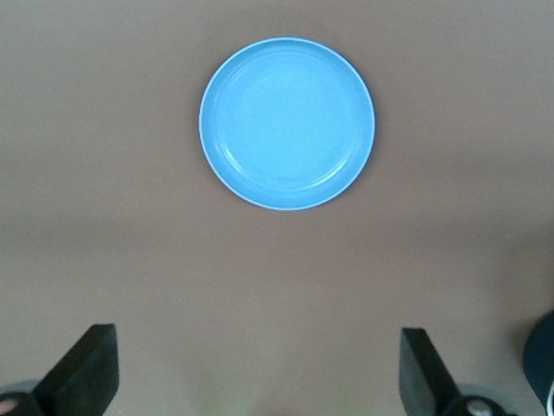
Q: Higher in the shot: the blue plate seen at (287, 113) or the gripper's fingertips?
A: The blue plate seen at (287, 113).
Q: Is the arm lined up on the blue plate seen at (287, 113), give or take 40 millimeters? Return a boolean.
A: false
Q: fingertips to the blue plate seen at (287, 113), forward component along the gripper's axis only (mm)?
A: Approximately 411 millimeters.
